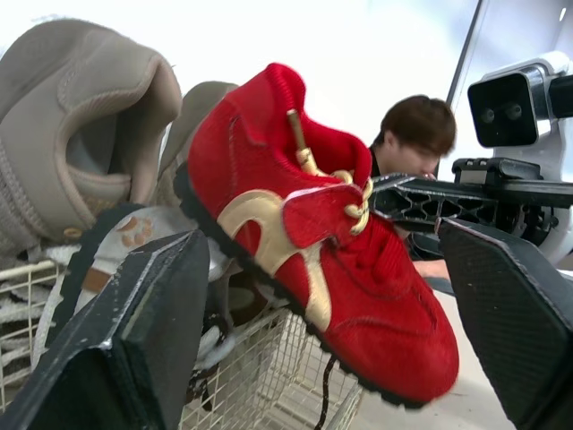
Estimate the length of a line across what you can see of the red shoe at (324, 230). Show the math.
Actual size ≈ 15.1 cm
Edges: (211, 112), (457, 370)
Size in pixels = √((457 − 211)² + (370 − 112)²) = 356 px
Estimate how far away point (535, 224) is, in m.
0.167
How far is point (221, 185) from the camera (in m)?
0.147
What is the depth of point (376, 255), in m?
0.154
